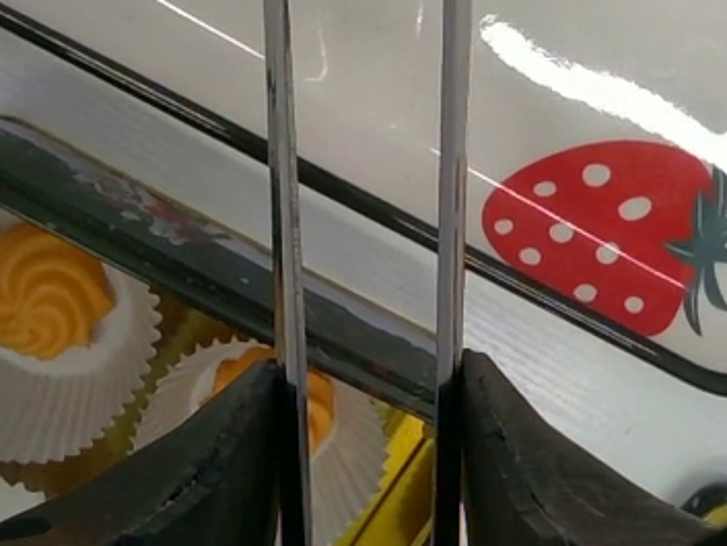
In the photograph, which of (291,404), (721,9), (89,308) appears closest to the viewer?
(291,404)

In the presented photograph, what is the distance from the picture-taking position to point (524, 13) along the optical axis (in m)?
0.23

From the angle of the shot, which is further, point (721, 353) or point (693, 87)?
point (721, 353)

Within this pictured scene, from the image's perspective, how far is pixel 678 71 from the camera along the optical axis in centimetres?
23.1

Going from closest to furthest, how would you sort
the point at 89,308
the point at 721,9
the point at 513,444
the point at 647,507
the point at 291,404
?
the point at 647,507
the point at 513,444
the point at 291,404
the point at 721,9
the point at 89,308

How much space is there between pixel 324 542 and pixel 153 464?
0.571ft

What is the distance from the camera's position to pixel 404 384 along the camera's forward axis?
0.721 ft

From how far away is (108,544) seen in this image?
0.07 meters

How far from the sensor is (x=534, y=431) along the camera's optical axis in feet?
0.33

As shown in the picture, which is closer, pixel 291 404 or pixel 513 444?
pixel 513 444

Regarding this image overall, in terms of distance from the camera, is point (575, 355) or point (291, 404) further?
point (575, 355)

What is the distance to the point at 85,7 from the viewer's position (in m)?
0.23

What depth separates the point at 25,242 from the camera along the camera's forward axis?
23.9 cm

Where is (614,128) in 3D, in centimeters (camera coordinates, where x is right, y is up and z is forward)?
(7.4, 4.3, 23.7)

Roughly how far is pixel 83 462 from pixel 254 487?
152mm

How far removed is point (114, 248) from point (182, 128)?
51 mm

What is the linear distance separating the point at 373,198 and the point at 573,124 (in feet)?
0.21

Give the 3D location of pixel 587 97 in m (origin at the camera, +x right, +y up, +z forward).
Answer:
(0.065, 0.051, 0.234)

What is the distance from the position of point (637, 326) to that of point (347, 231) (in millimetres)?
94

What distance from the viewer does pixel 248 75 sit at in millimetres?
232

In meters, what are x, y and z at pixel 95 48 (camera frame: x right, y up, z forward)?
(-0.074, 0.063, 0.229)

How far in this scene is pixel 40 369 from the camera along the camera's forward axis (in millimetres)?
259

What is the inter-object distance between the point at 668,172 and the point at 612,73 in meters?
0.04
